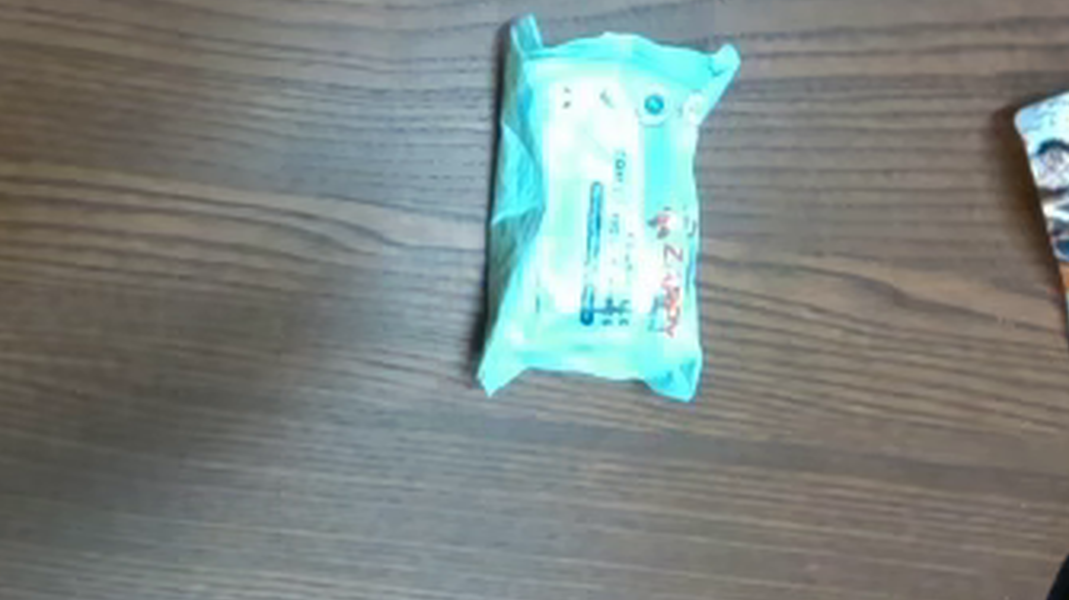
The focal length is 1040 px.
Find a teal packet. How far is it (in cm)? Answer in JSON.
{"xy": [614, 94], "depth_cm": 35.2}
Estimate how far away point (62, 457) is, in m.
0.364
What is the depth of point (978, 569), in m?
0.404
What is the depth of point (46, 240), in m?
0.358
